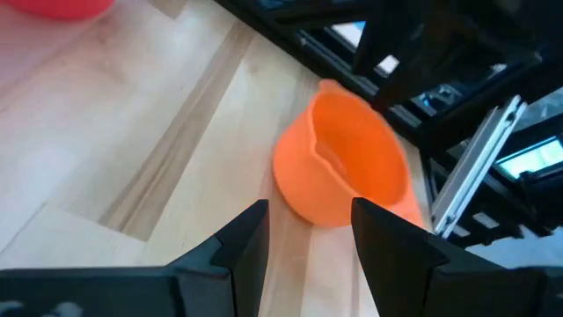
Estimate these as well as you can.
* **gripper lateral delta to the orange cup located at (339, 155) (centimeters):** right 3.4
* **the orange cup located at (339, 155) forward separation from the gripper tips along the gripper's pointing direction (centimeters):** 12.3
